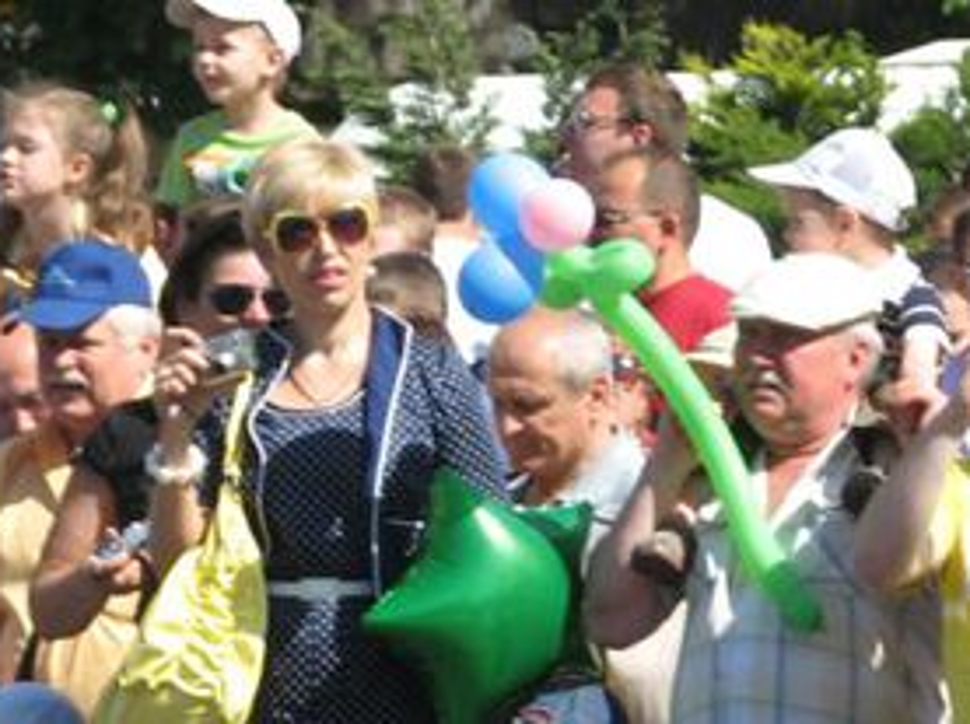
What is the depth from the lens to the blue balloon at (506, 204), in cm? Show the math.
Edge pixels: (527, 155), (499, 243)
Actual size across the view: about 20.7 cm
Size in the image = sqrt((527 - 499)^2 + (243 - 155)^2) = 92 px
Focal length: about 10610 px
Depth = focal length * actual size / size in the image = 10610 * 20.7 / 92 = 2387.2 cm
